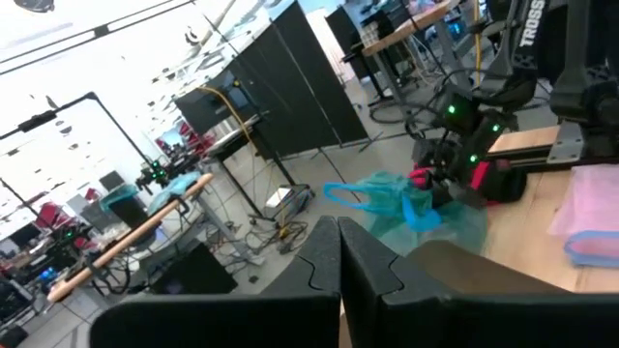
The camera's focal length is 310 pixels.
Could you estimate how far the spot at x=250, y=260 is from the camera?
~279.7cm

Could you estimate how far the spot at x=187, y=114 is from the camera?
~277.6cm

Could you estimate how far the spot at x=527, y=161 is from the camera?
~65.0cm

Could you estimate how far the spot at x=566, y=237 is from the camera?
~46.6cm

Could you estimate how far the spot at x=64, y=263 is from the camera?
~230.8cm

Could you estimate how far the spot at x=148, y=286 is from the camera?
~230.0cm

